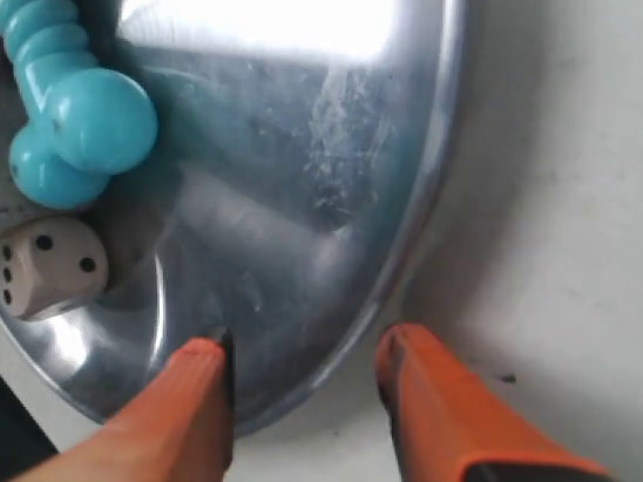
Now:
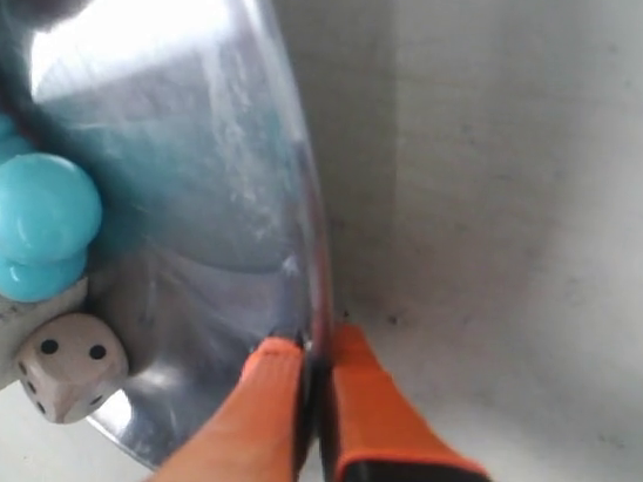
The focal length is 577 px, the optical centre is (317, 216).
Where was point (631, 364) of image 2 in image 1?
out of view
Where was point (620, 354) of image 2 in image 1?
out of view
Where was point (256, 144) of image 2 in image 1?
moved
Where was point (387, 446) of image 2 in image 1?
on the gripper
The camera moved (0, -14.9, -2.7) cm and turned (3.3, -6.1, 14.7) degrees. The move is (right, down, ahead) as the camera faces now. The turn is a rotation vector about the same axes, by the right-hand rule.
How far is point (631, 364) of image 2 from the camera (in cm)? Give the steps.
Match in image 1: out of view, so can't triangulate
Depth ≈ 10.2 cm
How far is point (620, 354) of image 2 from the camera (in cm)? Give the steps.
Match in image 1: out of view, so can't triangulate
Depth ≈ 10.2 cm
